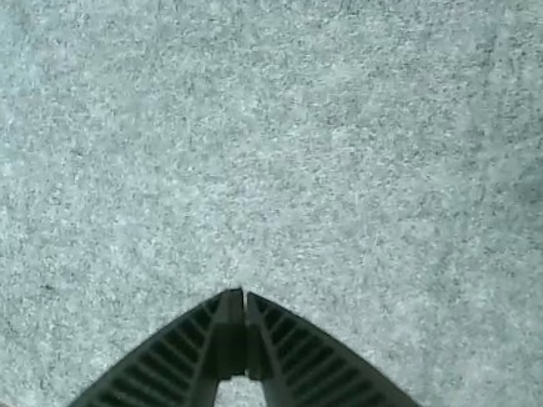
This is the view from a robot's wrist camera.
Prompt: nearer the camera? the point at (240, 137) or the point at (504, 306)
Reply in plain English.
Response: It's the point at (504, 306).

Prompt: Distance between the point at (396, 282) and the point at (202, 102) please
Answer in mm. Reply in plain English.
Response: It comes to 134mm.

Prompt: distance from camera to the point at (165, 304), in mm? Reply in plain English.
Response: 298mm from the camera.

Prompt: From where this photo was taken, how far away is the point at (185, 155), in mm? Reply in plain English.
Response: 297mm or so.

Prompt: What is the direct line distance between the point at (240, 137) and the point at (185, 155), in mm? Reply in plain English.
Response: Approximately 33mm.

